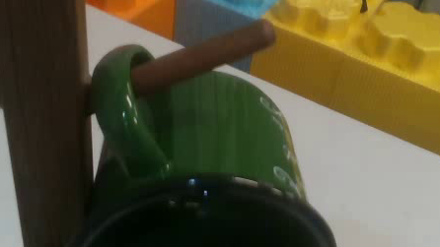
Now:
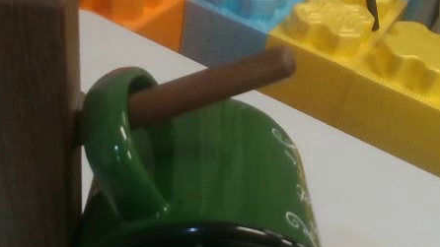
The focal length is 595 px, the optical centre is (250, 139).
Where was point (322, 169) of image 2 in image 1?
[314, 147]
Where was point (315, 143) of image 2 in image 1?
[307, 122]
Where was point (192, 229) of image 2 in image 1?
[193, 181]
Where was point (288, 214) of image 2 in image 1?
[276, 168]
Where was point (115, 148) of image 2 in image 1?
[123, 114]
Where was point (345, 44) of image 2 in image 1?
[335, 27]
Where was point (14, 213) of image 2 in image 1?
[35, 176]
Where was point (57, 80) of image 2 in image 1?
[70, 55]
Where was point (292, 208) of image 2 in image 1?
[279, 163]
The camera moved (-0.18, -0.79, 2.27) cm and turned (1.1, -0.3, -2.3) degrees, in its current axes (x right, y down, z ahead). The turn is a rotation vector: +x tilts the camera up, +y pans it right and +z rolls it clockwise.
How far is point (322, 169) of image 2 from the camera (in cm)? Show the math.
Match in image 1: (314, 147)
Lens distortion: small
Corrected for the turn = (314, 147) rotated by (-1.1, 0.3, 2.3) degrees = (317, 161)
Disparity in y = 161 - 169 = -8 px, too small to triangulate
Estimated depth: about 57.4 cm
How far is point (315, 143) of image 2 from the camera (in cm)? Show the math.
Match in image 1: (307, 122)
Lens distortion: small
Corrected for the turn = (307, 122) rotated by (-1.1, 0.3, 2.3) degrees = (311, 136)
Disparity in y = 136 - 143 = -7 px, too small to triangulate
Estimated depth: about 60.1 cm
